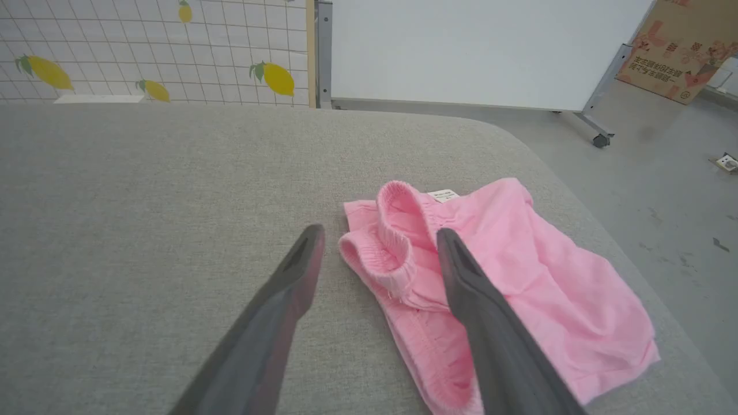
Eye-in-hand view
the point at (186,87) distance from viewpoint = 68.4 centimetres
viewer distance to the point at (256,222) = 24.1 centimetres
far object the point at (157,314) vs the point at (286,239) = The point at (286,239)
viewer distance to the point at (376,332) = 18.7 centimetres
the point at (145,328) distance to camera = 16.7 centimetres
